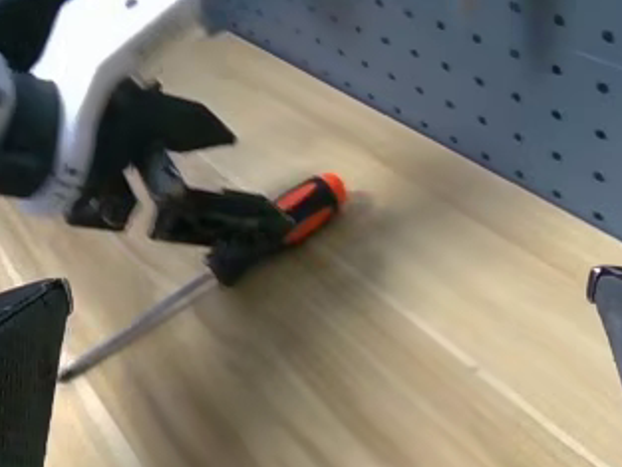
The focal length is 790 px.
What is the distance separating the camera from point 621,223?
37.5cm

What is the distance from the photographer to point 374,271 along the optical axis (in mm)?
400

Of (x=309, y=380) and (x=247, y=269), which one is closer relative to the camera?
(x=309, y=380)

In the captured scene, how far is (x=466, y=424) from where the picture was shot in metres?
0.328

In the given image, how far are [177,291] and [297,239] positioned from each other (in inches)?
2.70

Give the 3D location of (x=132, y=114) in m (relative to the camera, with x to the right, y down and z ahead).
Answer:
(-0.075, -0.050, 0.326)

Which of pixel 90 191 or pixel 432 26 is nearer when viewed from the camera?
pixel 90 191

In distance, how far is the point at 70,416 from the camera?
371 millimetres

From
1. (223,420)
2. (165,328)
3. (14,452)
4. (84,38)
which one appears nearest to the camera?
(14,452)

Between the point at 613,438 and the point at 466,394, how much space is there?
5.8 cm

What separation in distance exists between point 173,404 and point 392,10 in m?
0.236

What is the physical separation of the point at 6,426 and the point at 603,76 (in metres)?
0.306

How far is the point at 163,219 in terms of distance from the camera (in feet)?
1.131

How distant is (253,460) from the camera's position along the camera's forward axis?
0.335 meters

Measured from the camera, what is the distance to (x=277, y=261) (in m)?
0.418

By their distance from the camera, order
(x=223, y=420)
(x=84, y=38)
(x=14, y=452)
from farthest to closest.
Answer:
(x=223, y=420) > (x=84, y=38) > (x=14, y=452)

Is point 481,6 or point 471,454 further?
point 481,6

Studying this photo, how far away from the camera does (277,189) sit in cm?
46.0

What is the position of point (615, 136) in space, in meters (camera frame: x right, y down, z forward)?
(0.129, -0.041, 0.347)

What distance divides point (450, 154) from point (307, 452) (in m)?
0.199

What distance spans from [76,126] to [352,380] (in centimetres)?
16.3

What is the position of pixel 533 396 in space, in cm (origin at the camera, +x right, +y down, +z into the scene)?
(9.1, 6.7, 33.1)

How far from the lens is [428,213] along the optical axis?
42.0cm
